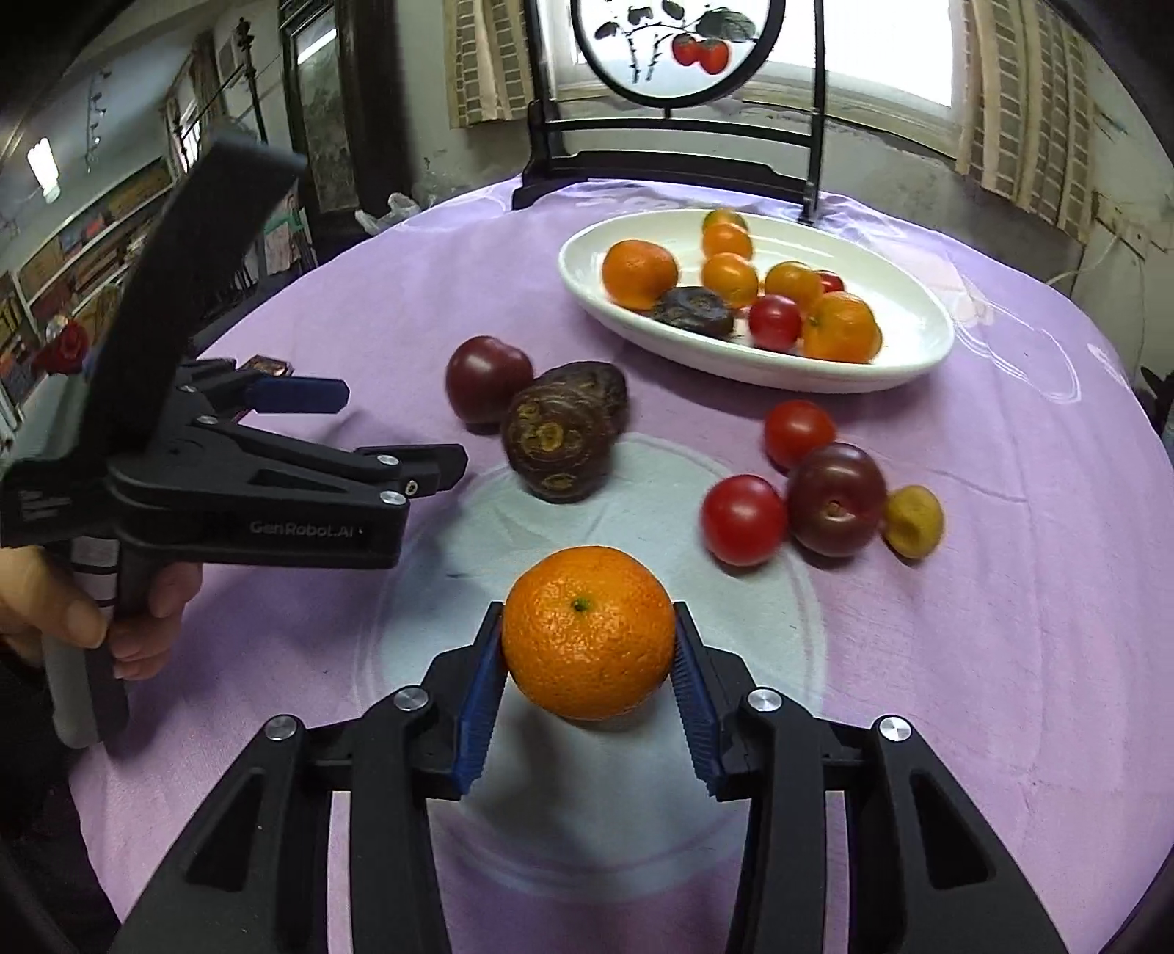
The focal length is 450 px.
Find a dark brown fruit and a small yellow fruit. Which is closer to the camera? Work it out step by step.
Dark brown fruit: pixel (556, 432), depth ≈ 16.0 cm
Small yellow fruit: pixel (915, 521), depth ≈ 13.1 cm
Compare the depths: 13.1 < 16.0
Closer to the camera: small yellow fruit
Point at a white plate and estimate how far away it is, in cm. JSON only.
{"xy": [915, 323], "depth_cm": 22.3}
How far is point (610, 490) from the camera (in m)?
0.18
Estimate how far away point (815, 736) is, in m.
0.06
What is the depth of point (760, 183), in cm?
37.9
